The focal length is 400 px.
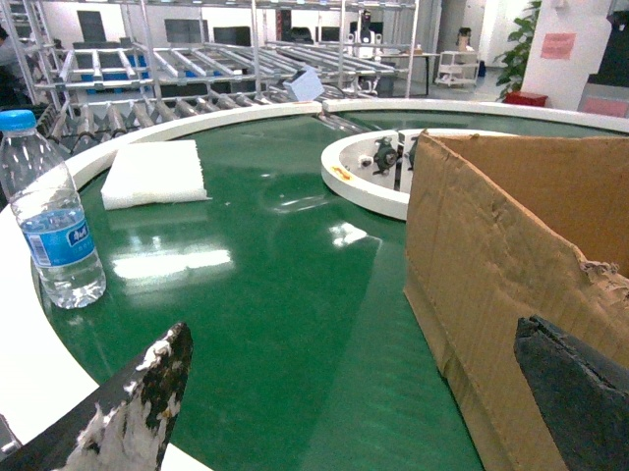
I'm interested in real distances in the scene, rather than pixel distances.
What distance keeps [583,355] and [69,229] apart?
0.477m

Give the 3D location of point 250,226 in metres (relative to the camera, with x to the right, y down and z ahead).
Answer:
(-0.123, -0.032, 0.666)

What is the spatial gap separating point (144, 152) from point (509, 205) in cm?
83.2

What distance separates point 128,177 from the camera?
2.481 ft

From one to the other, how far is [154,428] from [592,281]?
0.605ft

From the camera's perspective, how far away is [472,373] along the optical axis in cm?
30.9

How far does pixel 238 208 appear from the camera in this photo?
726 millimetres

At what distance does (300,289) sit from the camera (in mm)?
505

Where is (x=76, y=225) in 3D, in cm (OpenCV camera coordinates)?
(-27.1, -2.2, 43.3)

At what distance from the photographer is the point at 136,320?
1.468ft

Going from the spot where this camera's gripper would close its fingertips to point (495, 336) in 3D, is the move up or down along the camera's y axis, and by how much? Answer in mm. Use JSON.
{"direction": "down", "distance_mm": 39}

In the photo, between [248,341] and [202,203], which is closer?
[248,341]

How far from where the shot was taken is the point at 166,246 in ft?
1.966

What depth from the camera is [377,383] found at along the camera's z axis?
0.373 m

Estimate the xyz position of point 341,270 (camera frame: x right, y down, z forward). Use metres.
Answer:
(0.024, 0.035, 0.547)

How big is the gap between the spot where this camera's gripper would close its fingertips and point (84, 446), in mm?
61

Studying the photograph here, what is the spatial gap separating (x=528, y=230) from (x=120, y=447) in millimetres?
220

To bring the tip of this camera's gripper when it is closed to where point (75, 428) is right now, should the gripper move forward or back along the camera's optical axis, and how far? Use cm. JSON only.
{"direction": "back", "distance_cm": 3.7}

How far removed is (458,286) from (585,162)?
0.798ft

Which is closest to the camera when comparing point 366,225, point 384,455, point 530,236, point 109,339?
point 530,236

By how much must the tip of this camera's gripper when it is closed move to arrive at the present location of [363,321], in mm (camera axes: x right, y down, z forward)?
(36, 64, 351)

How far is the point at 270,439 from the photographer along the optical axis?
0.322 metres

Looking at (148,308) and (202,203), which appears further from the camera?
(202,203)

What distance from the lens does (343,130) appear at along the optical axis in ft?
4.117

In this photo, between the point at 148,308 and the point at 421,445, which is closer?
the point at 421,445

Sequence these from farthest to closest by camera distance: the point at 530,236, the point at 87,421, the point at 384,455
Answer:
the point at 384,455, the point at 530,236, the point at 87,421

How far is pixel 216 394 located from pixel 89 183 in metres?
0.653
